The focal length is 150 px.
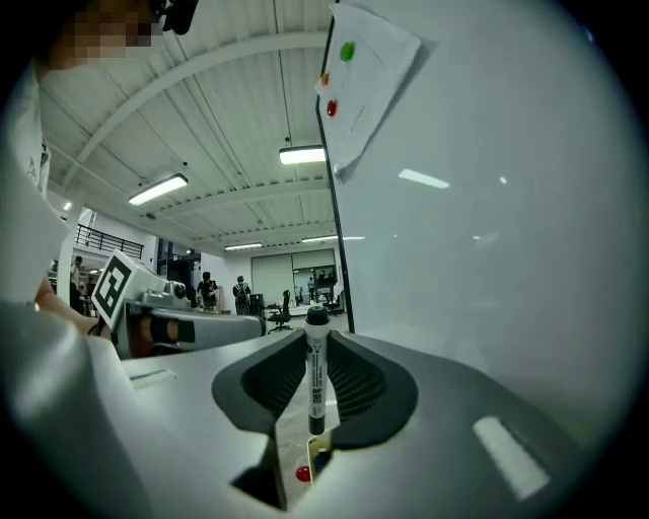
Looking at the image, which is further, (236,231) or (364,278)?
(236,231)

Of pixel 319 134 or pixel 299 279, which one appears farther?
pixel 299 279

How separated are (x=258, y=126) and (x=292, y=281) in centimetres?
352.6

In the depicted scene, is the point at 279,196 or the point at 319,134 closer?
the point at 319,134

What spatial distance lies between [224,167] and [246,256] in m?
2.795

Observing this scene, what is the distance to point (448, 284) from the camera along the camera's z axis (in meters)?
0.070

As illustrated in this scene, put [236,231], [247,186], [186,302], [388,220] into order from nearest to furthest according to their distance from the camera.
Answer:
[388,220] → [186,302] → [247,186] → [236,231]

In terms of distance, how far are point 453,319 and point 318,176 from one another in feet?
8.649

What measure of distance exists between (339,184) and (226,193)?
9.216 ft

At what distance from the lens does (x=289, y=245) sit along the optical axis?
13.948 ft

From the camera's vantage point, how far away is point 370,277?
6.62 inches

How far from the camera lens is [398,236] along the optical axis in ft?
0.371

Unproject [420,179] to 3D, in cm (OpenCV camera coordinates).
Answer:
(6.2, -4.9, 8.1)

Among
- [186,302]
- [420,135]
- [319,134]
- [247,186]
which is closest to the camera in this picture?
[420,135]

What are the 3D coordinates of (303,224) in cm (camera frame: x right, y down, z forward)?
(-48.8, -83.0, 385.2)

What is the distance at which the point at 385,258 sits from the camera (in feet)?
0.439

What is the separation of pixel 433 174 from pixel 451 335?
9.3 centimetres

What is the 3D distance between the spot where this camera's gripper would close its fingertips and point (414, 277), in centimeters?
8.2

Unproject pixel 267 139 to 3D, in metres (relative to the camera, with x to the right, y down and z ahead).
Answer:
(-0.651, -1.381, 1.480)

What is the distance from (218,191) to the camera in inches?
86.53

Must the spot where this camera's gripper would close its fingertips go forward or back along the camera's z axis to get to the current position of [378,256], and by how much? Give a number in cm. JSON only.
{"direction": "forward", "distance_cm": 3.9}

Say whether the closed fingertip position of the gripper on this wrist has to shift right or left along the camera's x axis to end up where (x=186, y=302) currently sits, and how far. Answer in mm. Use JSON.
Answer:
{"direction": "left", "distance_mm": 168}

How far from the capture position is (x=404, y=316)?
0.112m

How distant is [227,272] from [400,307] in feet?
15.873

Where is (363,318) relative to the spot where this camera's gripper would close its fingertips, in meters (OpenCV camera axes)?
(0.062, 0.031, 0.089)

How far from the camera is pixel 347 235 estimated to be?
0.750 feet

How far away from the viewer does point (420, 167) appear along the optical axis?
0.079 metres
